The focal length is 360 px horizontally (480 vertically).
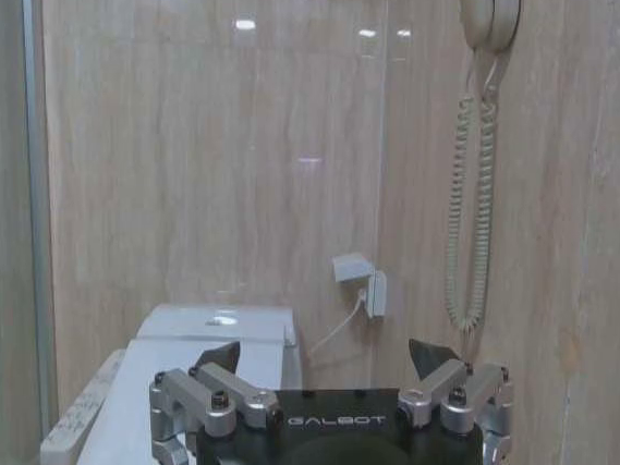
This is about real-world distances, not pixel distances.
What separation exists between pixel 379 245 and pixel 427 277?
1.341 feet

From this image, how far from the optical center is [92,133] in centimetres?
113.7

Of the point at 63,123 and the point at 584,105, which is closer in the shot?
the point at 584,105

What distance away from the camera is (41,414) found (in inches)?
45.66

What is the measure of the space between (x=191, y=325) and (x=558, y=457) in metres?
0.81

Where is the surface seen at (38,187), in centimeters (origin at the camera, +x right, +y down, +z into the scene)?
(-86.2, -10.6, 112.1)

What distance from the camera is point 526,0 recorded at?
47.5 centimetres

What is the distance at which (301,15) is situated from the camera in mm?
1156

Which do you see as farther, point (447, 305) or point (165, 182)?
point (165, 182)

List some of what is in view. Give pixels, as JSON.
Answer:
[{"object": "lid", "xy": [211, 353]}]

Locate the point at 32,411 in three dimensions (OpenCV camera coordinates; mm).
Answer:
(-910, 439, 1140)

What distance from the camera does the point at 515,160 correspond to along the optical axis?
48.1cm

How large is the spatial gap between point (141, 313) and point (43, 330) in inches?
12.35

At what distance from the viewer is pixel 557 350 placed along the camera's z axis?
38.9cm

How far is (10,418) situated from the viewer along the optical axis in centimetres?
108.9

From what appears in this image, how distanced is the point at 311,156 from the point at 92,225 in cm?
73.7

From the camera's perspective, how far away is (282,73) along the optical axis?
3.768ft
